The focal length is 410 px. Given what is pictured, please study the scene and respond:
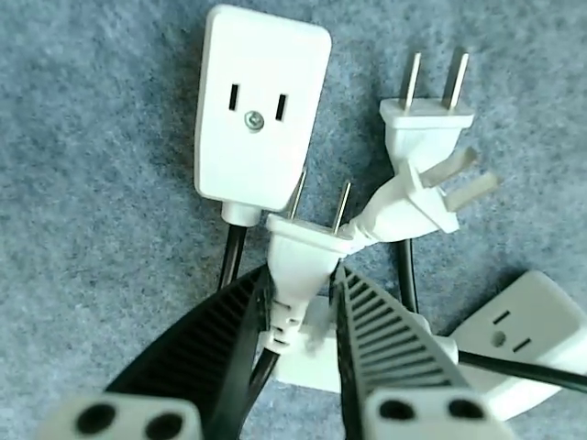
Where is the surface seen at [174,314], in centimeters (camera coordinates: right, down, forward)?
(-4.4, 3.5, 15.4)

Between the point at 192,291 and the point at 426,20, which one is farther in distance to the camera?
the point at 192,291

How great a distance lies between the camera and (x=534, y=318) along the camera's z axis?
0.136 meters

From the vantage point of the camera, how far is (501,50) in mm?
117

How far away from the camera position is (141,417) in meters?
0.071

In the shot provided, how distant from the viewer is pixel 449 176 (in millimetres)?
107

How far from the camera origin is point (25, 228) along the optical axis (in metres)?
0.140

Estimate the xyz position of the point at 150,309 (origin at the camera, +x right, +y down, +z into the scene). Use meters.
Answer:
(-0.053, 0.033, 0.153)

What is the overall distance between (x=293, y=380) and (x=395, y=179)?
0.237 feet

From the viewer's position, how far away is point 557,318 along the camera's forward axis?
0.429 feet

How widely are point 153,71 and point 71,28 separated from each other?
0.024 meters

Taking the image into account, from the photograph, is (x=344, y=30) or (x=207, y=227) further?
(x=207, y=227)

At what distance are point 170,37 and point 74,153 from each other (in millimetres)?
47

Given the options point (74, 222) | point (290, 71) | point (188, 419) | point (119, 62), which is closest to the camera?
point (188, 419)

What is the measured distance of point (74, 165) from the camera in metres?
0.130

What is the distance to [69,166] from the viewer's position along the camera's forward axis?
0.131 m

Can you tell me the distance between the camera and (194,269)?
0.146 meters

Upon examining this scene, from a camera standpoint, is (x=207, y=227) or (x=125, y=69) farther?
(x=207, y=227)

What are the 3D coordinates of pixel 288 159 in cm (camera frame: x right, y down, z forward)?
(-0.1, -1.6, 10.6)

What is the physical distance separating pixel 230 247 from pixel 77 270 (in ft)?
0.195

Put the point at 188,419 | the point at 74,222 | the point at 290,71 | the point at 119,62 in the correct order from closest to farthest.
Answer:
the point at 188,419 < the point at 290,71 < the point at 119,62 < the point at 74,222

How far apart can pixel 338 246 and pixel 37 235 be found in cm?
10.3

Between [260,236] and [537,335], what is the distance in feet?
0.310
